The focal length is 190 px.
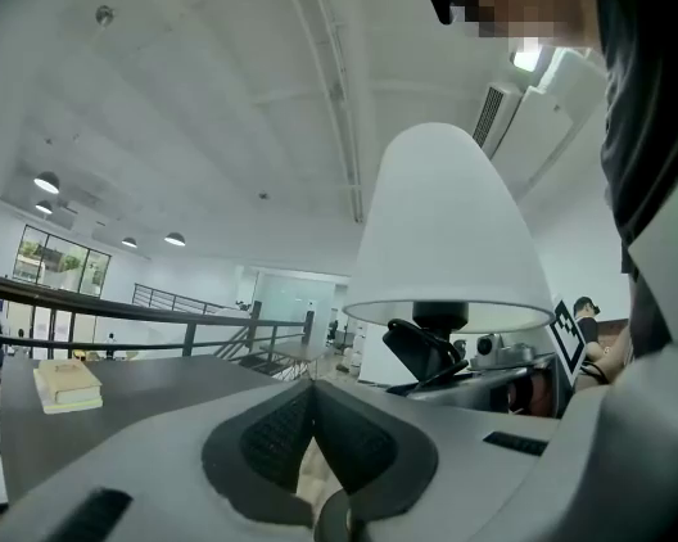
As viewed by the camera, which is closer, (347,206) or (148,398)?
(148,398)

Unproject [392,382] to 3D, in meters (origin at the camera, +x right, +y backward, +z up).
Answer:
(1.212, -3.833, -2.383)

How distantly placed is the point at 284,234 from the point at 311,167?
6.295ft

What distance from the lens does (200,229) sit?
4.89 meters

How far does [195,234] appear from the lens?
4.88m

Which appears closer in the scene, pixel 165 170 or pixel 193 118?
pixel 193 118

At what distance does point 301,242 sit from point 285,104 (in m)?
2.96

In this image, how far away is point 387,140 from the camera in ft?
8.21

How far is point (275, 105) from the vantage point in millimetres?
2139

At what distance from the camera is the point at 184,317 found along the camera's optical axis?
3.455 feet

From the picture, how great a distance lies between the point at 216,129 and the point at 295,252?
9.932 ft

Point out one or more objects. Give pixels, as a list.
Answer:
- lamp [447, 229]

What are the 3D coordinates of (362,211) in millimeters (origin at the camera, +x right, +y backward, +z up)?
(521, -4134, 1281)

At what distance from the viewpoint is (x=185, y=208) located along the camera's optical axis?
14.361 ft

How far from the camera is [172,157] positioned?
8.990ft

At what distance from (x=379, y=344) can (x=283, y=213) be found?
399.3 cm

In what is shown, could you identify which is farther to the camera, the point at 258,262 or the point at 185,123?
the point at 258,262

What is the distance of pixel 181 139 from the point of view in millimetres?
2433
